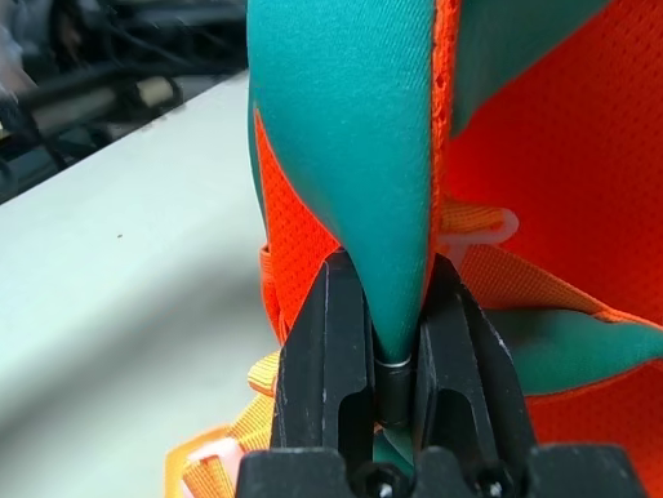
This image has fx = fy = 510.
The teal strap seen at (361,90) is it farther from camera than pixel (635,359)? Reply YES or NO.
NO
